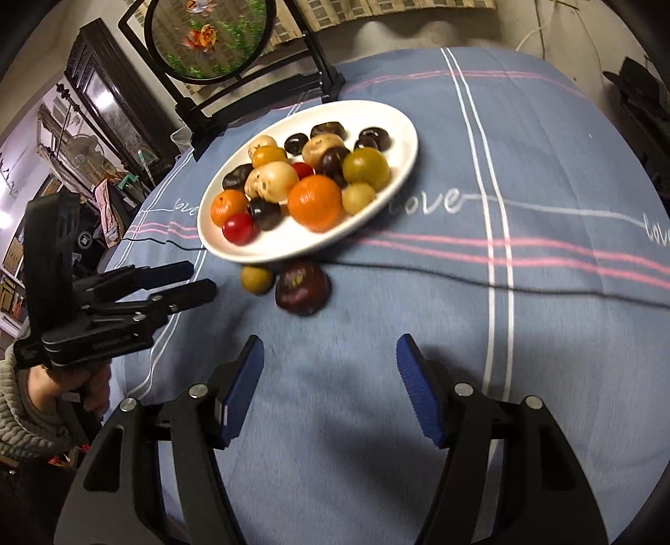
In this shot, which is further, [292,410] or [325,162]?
[325,162]

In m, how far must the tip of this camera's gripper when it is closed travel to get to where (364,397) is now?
0.044

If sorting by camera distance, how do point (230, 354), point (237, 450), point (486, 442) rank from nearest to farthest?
point (486, 442) < point (237, 450) < point (230, 354)

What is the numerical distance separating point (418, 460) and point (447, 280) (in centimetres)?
11.2

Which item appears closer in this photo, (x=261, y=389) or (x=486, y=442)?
(x=486, y=442)

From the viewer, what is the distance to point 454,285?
0.151 meters

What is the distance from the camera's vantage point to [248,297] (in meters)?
0.224

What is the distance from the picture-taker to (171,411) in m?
0.061

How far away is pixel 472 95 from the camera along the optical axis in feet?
0.763

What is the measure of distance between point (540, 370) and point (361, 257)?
14.7 centimetres

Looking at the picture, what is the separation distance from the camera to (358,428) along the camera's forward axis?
0.132m

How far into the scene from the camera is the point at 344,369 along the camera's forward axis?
0.512ft

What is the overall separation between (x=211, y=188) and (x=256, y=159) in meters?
0.073

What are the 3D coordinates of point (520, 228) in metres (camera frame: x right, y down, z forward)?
(0.133, -0.032, 0.145)

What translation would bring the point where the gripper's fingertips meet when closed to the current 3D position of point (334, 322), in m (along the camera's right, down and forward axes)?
(0.001, -0.003, 0.047)

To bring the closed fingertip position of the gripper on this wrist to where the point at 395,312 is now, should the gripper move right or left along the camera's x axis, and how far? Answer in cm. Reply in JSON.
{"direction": "right", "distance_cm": 3.9}

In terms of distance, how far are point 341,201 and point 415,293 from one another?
0.093 metres

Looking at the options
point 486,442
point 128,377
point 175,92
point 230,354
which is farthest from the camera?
point 175,92

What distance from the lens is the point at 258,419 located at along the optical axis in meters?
0.158

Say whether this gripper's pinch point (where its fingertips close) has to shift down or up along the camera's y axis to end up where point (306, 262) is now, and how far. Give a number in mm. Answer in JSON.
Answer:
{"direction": "up", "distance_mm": 46}

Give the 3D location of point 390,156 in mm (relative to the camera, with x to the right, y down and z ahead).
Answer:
(57, -116, 231)

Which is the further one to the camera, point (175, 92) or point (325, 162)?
point (175, 92)

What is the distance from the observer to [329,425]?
0.139m

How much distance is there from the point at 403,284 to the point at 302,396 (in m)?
0.100

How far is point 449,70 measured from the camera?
28.2 cm

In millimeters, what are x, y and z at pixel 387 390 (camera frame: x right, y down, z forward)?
(32, 69, 138)

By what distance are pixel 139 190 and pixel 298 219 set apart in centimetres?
229.9
